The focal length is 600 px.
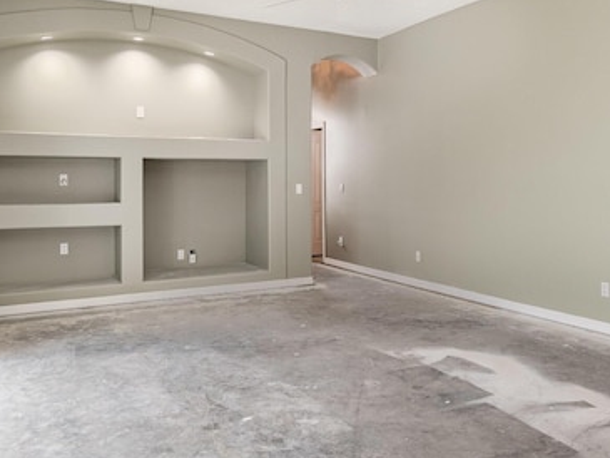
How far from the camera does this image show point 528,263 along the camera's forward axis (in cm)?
534

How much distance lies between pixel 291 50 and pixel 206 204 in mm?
2078

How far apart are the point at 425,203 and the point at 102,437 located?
4.48m

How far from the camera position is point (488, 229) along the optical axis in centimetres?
579

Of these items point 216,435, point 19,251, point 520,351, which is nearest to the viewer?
point 216,435

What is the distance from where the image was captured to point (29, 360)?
447 cm

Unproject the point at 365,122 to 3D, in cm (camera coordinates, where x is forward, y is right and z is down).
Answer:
(772, 79, -139)

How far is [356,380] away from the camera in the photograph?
3768mm

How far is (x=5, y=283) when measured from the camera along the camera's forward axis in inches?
249

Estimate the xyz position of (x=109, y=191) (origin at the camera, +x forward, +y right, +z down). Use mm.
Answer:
(6638, -2053, -407)

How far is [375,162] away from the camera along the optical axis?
756 centimetres

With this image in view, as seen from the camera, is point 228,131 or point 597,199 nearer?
point 597,199

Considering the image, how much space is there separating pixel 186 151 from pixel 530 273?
3719 mm

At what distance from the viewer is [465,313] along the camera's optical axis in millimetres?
5509

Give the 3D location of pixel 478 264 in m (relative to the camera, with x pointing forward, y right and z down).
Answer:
(5.95, 1.77, 0.37)

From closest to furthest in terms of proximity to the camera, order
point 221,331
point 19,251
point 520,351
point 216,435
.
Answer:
point 216,435
point 520,351
point 221,331
point 19,251

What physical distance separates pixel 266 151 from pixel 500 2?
9.83 feet

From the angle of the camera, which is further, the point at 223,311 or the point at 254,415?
the point at 223,311

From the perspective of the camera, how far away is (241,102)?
286 inches

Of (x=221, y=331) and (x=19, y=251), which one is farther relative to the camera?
(x=19, y=251)

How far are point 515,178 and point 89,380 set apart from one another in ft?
12.8

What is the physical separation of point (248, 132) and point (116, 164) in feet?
5.22

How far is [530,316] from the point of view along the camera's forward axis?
529 centimetres
